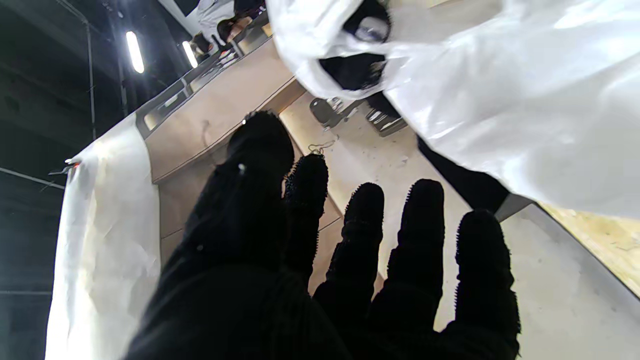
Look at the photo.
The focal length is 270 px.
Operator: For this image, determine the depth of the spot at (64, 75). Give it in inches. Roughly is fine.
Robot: 122 in
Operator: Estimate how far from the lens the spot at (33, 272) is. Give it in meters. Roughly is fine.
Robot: 1.99 m
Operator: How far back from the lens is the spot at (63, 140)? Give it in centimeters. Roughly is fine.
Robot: 270 cm
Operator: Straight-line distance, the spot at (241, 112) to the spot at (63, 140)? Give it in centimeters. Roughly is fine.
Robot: 291 cm
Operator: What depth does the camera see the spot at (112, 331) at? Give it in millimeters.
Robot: 606 mm
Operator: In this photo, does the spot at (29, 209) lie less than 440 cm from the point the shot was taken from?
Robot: Yes
